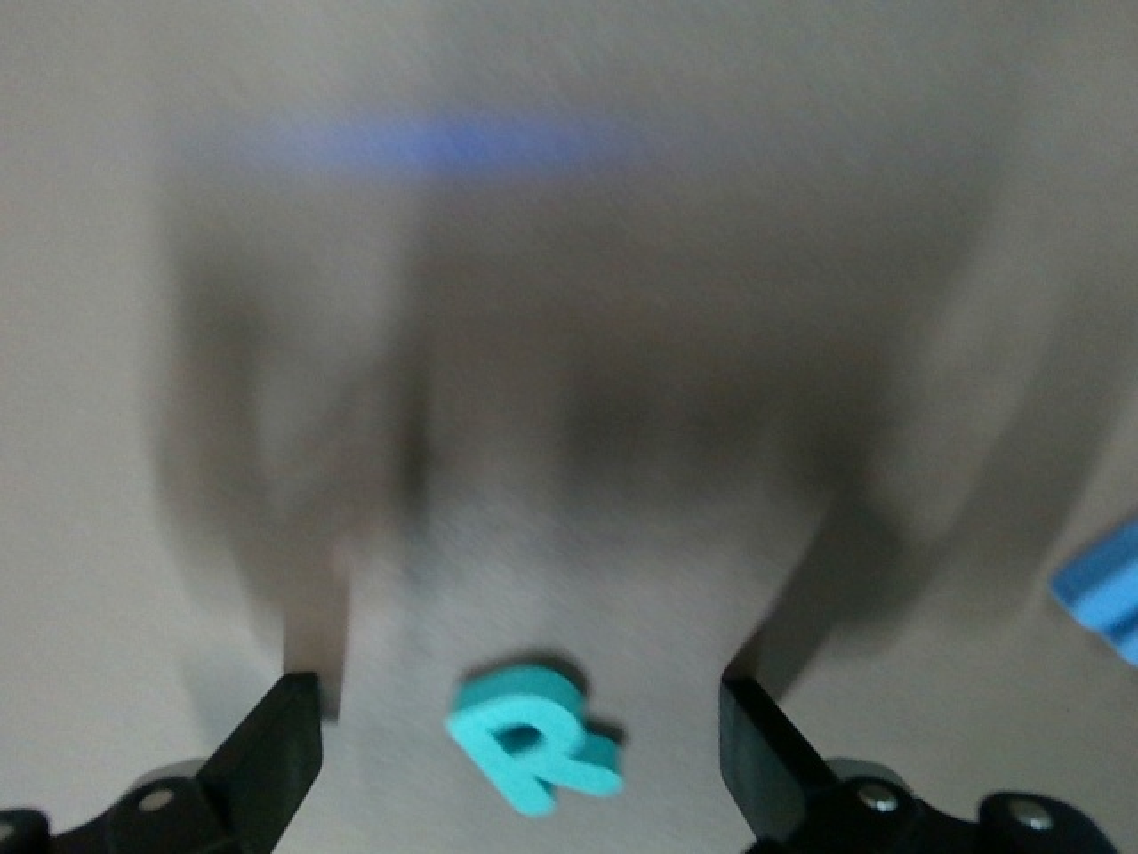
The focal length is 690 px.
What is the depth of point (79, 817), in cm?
16.1
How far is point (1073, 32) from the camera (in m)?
0.086
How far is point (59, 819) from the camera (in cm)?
16.1
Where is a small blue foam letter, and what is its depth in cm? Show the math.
Pixel: (516, 719)
Opposite edges: (490, 782), (583, 701)
Apparent size = sqrt((583 - 490)**2 + (782 - 701)**2) = 123 px
Real size ~ 2.5 cm
Distance from the camera = focal length * real size / apparent size = 690 * 2.5 / 123 = 14.0 cm
